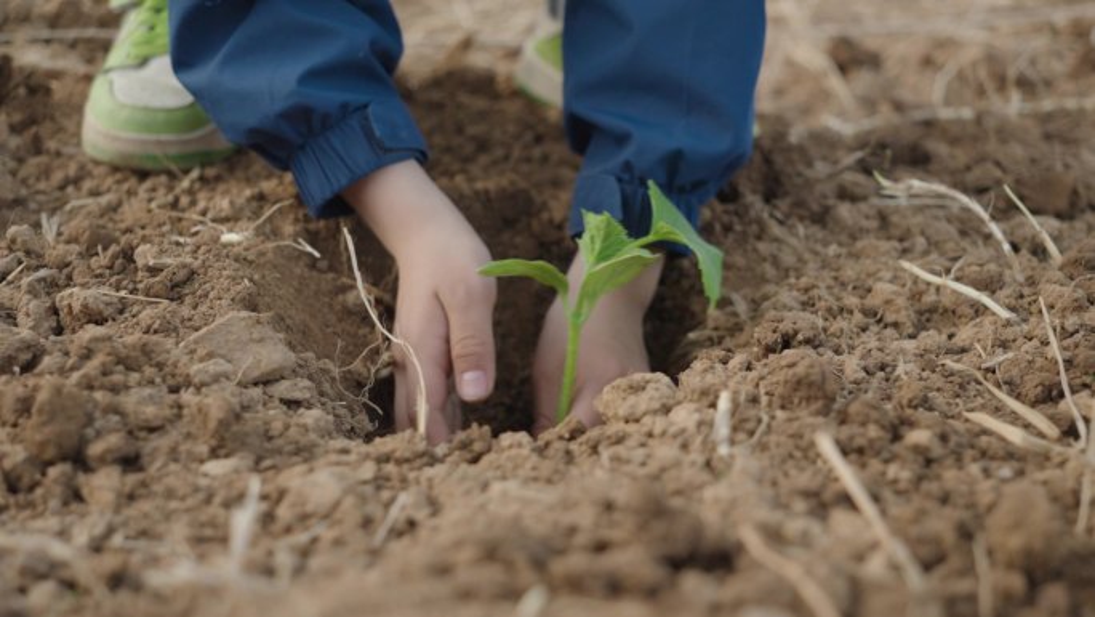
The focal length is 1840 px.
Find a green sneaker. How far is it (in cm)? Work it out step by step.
Pixel: (541, 64)
Edges: (540, 101), (548, 18)
Apparent size = sqrt((548 - 540)^2 + (101 - 18)^2) = 83 px
Physical size ≈ 5.6 cm
Depth = focal length * physical size / apparent size = 1840 * 5.6 / 83 = 124.1 cm
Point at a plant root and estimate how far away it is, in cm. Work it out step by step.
Pixel: (958, 199)
Edges: (876, 173), (1022, 270)
Apparent size = sqrt((1022 - 876)^2 + (270 - 173)^2) = 175 px
Physical size ≈ 10.6 cm
Depth = focal length * physical size / apparent size = 1840 * 10.6 / 175 = 111.5 cm
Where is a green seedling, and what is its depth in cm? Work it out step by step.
Pixel: (613, 271)
Edges: (562, 300), (690, 226)
Apparent size = sqrt((690 - 562)^2 + (300 - 226)^2) = 148 px
Physical size ≈ 7.5 cm
Depth = focal length * physical size / apparent size = 1840 * 7.5 / 148 = 93.2 cm
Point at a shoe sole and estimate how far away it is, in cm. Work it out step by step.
Pixel: (152, 148)
Edges: (82, 143), (234, 151)
Apparent size = sqrt((234 - 82)^2 + (151 - 143)^2) = 152 px
Physical size ≈ 9.1 cm
Depth = focal length * physical size / apparent size = 1840 * 9.1 / 152 = 110.2 cm
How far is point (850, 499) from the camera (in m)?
0.81
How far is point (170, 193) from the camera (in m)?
1.08
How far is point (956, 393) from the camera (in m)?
0.91
